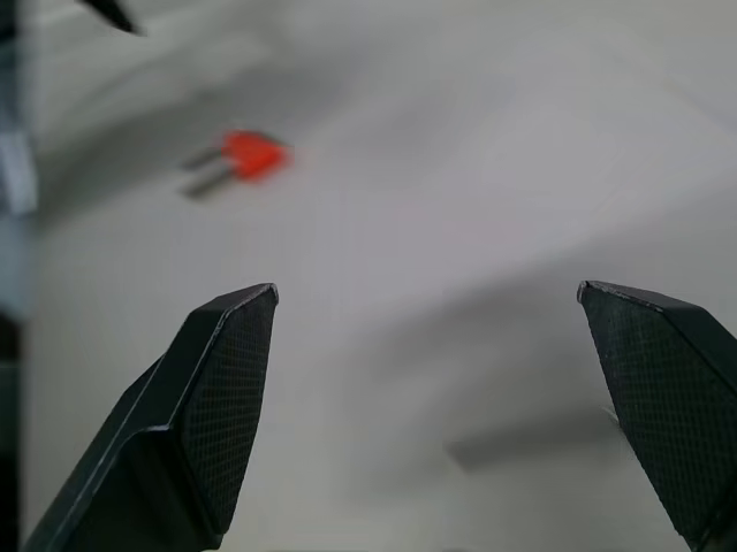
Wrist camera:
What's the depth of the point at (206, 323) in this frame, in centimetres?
about 7.2 cm

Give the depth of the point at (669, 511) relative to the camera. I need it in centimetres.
about 7.2 cm

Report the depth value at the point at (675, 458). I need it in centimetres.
about 7.1 cm

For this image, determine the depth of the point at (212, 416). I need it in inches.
about 2.6 in

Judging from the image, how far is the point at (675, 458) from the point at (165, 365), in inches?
about 3.1 in

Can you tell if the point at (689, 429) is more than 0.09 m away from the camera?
no

